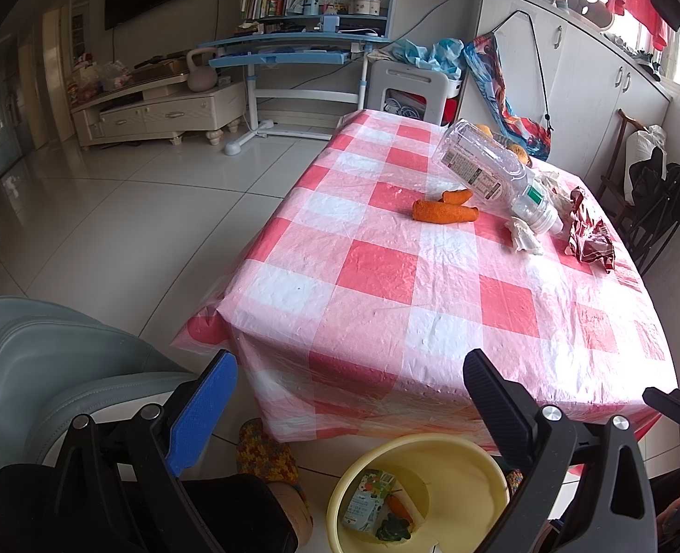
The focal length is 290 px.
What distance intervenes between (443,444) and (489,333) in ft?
0.630

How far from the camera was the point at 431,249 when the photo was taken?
240 mm

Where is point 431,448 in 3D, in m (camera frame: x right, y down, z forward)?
(0.118, 0.228, 0.314)

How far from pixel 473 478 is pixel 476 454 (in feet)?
0.236

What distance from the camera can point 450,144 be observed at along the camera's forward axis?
10.54 inches

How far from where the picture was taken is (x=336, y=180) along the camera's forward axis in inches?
11.86

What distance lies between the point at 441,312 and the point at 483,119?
123.7 centimetres

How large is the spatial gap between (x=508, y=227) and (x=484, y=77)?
3.435ft

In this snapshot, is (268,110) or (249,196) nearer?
(249,196)

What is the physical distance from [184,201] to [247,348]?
1022mm

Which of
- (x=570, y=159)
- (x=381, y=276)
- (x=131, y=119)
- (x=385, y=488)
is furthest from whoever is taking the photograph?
(x=131, y=119)

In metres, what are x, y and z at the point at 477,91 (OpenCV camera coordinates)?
(0.585, -0.798, 0.937)

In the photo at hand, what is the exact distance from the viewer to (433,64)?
0.873m

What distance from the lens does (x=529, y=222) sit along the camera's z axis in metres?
0.268

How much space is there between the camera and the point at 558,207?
29.9 cm

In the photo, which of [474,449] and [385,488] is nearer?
[474,449]

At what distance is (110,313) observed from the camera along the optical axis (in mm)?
633

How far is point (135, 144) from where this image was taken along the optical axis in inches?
55.17

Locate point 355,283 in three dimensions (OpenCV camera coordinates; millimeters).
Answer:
(11, 5, 207)

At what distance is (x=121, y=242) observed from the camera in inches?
32.20

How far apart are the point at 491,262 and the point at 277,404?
0.802ft

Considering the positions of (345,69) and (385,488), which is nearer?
(385,488)

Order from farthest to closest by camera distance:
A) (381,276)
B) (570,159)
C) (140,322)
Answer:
(570,159), (140,322), (381,276)
